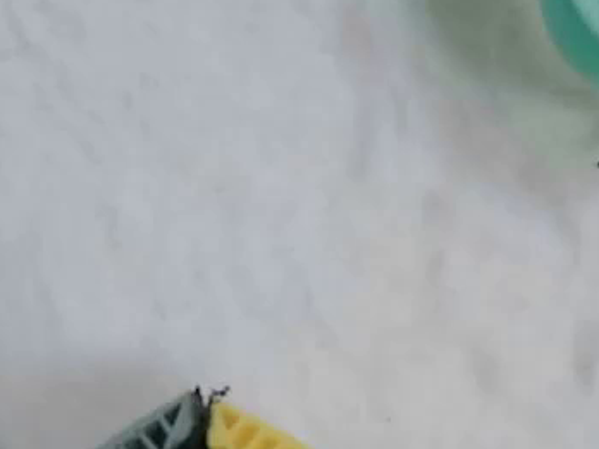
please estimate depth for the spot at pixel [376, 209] 171 millimeters.
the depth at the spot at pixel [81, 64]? The camera is 185 millimeters from the spot at pixel [81, 64].
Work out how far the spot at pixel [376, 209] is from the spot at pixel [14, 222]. 82 millimeters or so.
